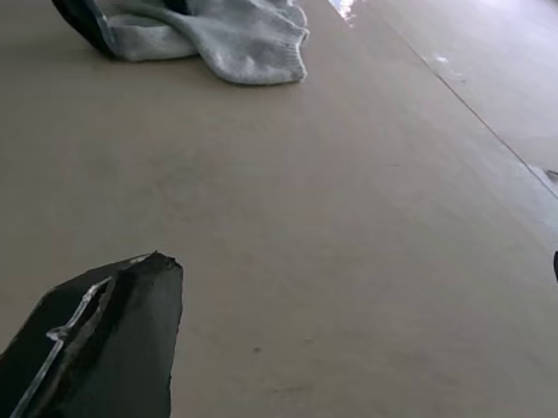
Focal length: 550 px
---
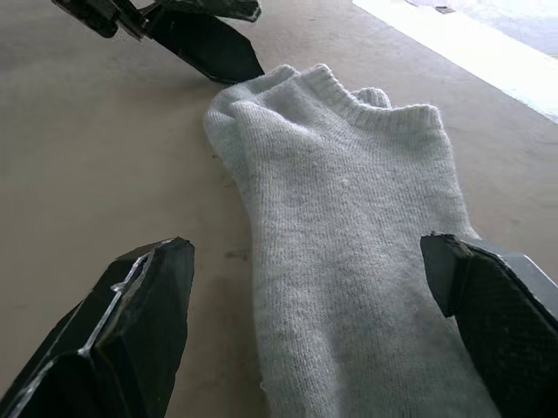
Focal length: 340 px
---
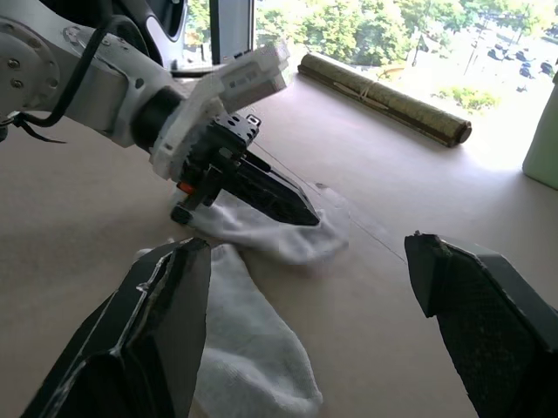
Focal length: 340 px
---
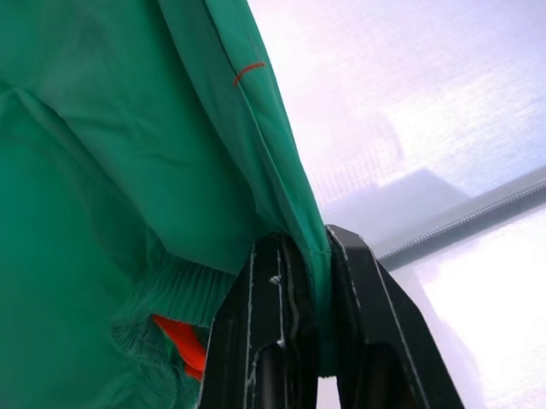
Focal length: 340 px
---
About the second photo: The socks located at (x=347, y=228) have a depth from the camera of 118 millimeters.
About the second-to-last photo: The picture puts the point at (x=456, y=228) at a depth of 317 millimeters.
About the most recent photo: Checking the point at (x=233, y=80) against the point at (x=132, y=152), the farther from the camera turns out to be the point at (x=132, y=152).
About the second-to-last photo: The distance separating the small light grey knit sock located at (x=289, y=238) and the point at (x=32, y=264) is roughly 195 millimeters.
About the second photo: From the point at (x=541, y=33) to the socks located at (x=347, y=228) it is 221 millimeters.
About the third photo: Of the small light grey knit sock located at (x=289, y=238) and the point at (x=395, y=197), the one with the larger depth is the point at (x=395, y=197).
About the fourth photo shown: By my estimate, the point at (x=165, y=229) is 102 millimeters from the camera.
